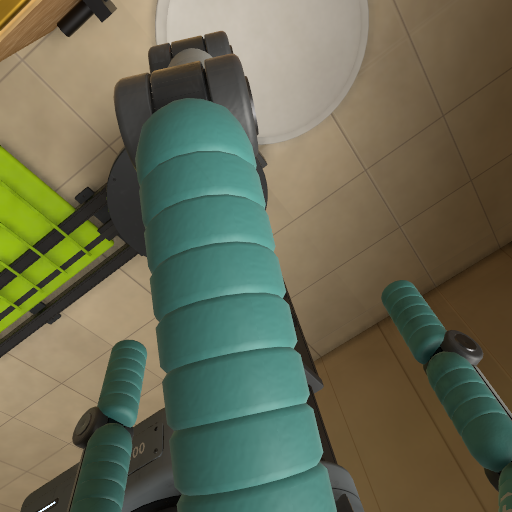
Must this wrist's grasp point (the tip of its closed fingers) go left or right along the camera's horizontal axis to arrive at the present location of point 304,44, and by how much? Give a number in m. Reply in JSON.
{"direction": "right", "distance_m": 0.140}

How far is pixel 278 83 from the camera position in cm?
125.9

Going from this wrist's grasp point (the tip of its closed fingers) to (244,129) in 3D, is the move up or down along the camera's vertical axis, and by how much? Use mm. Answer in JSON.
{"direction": "up", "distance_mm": 17}

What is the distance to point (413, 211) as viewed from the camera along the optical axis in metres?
1.62

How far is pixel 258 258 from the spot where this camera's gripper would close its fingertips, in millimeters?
128

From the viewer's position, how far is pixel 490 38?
1309 mm

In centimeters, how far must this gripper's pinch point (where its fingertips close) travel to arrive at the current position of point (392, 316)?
6.7

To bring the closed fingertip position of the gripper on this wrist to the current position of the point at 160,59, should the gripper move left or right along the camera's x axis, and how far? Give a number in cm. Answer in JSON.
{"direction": "left", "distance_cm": 1.7}

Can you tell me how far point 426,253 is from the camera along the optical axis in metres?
1.75

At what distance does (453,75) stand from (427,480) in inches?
51.53

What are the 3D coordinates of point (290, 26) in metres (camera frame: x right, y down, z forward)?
(0.095, -0.630, 1.180)

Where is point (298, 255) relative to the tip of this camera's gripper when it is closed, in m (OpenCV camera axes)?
(0.167, -0.002, 1.471)

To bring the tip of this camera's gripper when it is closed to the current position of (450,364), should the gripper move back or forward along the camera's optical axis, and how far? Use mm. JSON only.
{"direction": "back", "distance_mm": 27}

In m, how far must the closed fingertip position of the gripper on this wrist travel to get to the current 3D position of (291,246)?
1.45

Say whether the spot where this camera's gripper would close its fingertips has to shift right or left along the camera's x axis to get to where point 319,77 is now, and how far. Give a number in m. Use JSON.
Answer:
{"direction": "right", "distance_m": 0.191}

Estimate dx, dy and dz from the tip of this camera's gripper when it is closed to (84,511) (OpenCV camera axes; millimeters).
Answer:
(-49, 77, -45)

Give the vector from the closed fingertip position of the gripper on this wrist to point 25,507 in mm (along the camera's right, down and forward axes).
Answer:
(-251, 278, 299)

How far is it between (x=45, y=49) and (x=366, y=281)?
4.486ft

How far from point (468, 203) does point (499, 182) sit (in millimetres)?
130

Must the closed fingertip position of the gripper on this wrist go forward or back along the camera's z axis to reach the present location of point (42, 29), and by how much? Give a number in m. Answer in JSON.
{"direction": "forward", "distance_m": 0.680}
